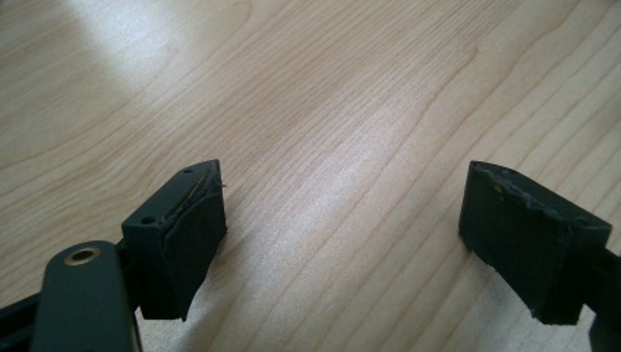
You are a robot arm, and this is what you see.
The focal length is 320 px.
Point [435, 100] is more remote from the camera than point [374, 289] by 0.031 m.
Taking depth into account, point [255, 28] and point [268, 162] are 0.069 m apart.
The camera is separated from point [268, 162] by 0.116 m.
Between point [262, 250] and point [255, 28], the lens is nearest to point [262, 250].
